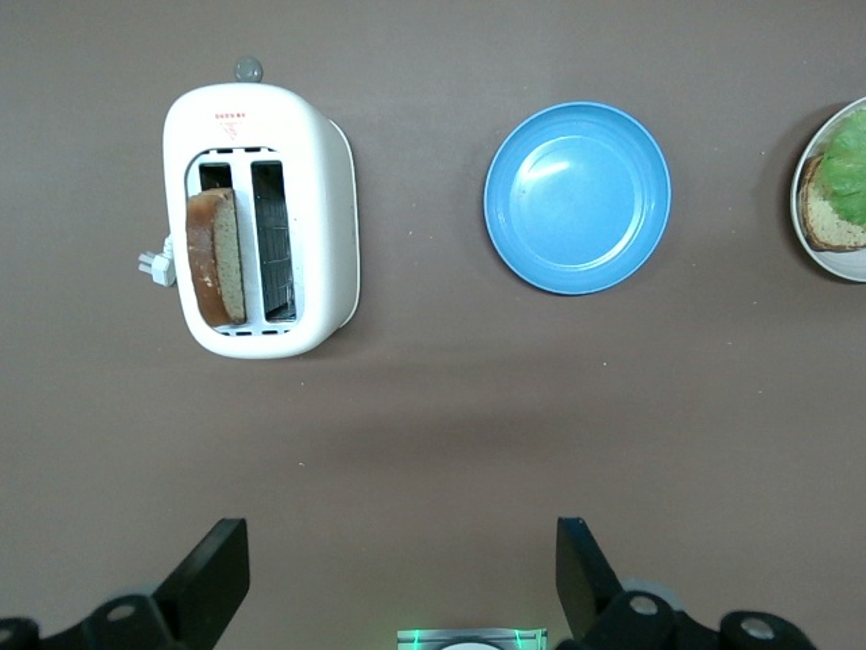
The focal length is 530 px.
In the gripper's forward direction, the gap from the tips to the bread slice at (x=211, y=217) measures 220 millimeters.
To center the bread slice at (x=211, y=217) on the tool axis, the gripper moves 151 millimeters left and 125 millimeters up.
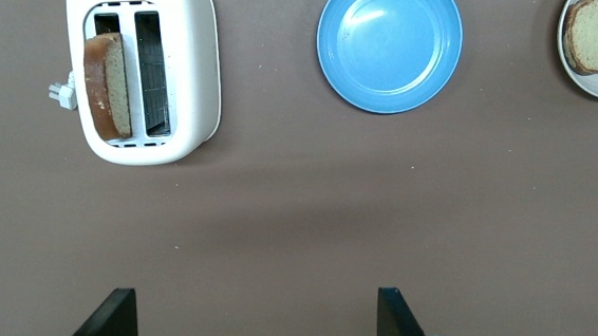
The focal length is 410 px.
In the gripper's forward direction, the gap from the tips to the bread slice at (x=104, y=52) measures 223 millimeters.
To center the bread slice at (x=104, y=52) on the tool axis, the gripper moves 157 millimeters left and 126 millimeters up.
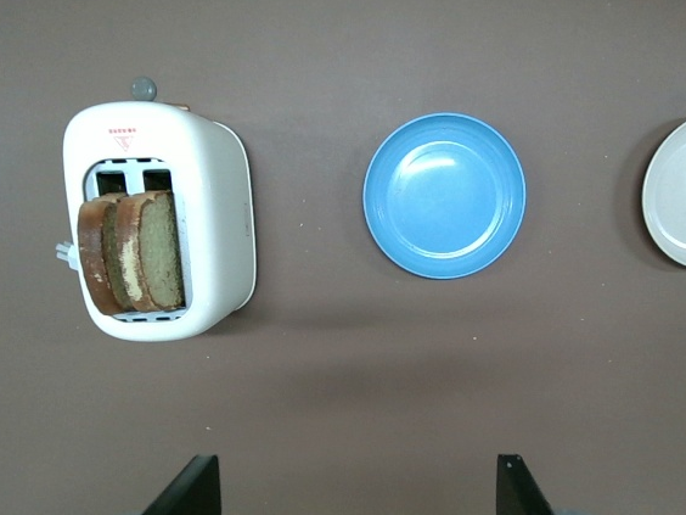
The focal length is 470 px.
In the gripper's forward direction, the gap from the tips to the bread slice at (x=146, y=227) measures 235 millimeters.
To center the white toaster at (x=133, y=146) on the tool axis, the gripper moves 218 millimeters left and 164 millimeters up.
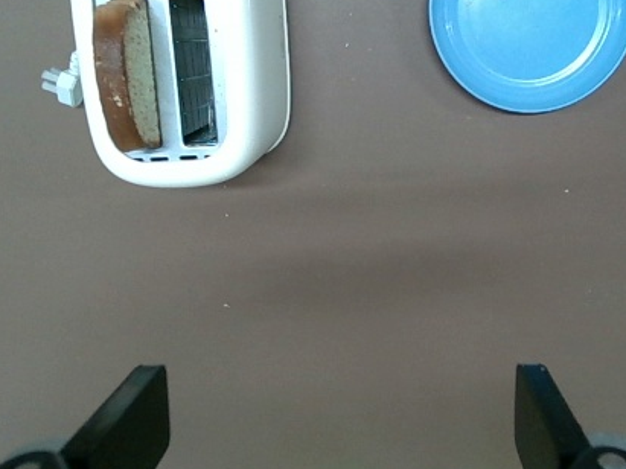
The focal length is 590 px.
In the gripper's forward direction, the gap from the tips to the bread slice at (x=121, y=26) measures 221 millimeters.
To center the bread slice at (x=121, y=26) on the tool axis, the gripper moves 156 millimeters left and 125 millimeters up.
